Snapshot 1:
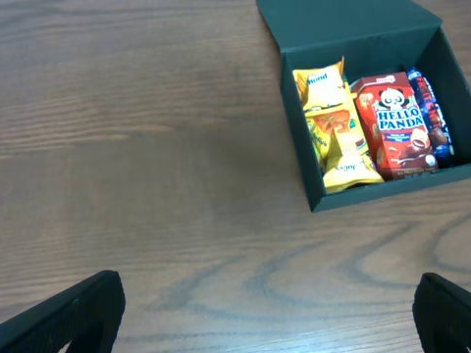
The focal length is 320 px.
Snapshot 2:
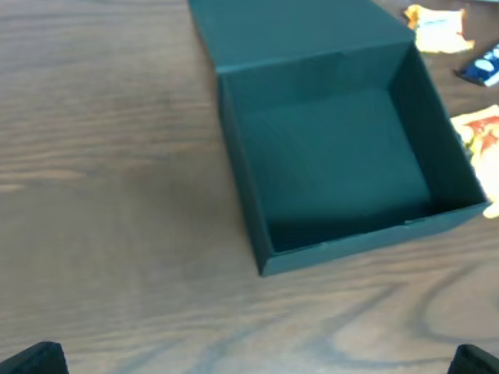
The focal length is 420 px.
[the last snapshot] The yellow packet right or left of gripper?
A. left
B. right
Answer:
B
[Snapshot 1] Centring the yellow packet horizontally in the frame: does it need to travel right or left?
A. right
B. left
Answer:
B
